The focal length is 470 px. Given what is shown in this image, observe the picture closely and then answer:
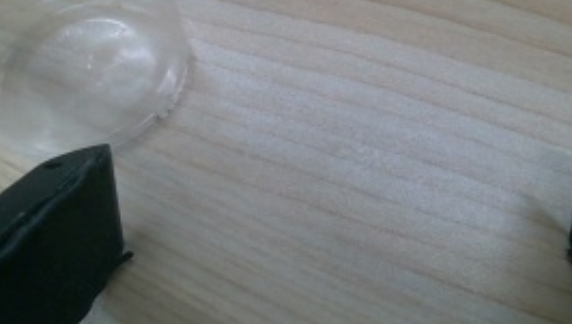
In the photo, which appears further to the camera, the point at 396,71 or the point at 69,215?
the point at 396,71

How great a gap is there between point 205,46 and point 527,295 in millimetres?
92

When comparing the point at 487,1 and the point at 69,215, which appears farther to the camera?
the point at 487,1

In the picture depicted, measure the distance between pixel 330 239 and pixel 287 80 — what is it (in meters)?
0.040

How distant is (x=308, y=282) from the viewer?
9.5 cm

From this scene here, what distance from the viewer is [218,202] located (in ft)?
0.335

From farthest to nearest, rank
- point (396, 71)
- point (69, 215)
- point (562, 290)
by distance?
point (396, 71), point (562, 290), point (69, 215)

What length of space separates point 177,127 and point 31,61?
0.142 ft

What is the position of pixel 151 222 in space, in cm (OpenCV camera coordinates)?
(-2.8, 1.3, 10.1)

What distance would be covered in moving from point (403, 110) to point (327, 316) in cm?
4.9

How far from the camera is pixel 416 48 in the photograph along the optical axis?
116 millimetres

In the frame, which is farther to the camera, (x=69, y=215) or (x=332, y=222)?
(x=332, y=222)

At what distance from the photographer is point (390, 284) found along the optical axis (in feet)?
0.310

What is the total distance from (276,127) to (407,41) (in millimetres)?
41

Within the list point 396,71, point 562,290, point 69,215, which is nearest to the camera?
point 69,215

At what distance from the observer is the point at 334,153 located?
106mm

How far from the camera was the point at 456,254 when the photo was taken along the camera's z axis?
0.096 meters

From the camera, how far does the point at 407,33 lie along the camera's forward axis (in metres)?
0.118

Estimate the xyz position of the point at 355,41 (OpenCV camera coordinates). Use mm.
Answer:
(18, -31, 117)

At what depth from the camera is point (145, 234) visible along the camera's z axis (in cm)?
10.0

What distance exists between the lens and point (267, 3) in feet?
0.403

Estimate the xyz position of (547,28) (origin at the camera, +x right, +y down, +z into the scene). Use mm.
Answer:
(68, -35, 117)
